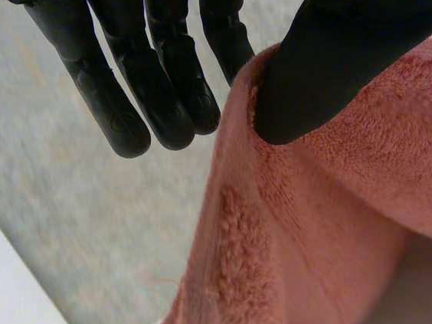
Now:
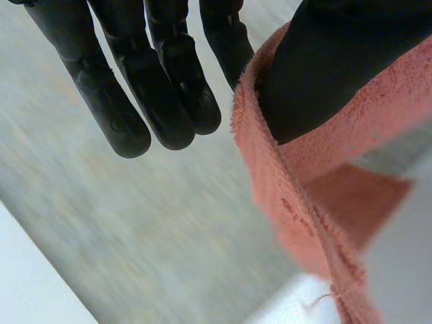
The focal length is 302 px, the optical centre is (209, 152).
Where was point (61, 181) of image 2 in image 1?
[25, 163]
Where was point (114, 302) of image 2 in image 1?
[64, 276]
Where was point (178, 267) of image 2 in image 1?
[126, 250]
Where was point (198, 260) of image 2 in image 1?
[144, 245]
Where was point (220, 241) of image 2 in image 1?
[167, 230]
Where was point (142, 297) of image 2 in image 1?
[91, 273]
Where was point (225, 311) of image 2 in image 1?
[163, 291]
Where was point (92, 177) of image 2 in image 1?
[55, 162]
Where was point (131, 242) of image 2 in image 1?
[85, 224]
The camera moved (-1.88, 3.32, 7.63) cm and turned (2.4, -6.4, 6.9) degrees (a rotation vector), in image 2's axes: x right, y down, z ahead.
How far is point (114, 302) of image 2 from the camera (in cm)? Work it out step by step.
Same point in image 1: (64, 276)
Lens distortion: small
Without the rotation = (64, 276) rotated by (-2.4, 6.4, -6.9) degrees = (117, 300)
Parallax in x = 117 - 114 = 3 px, too small to triangulate
Depth by eye ~ 55.5 cm
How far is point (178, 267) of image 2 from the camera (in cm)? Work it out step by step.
Same point in image 1: (126, 250)
Lens distortion: small
Without the rotation = (126, 250) rotated by (-2.4, 6.4, -6.9) degrees = (173, 269)
Parallax in x = 173 - 178 = -5 px, too small to triangulate
Depth by eye ~ 56.6 cm
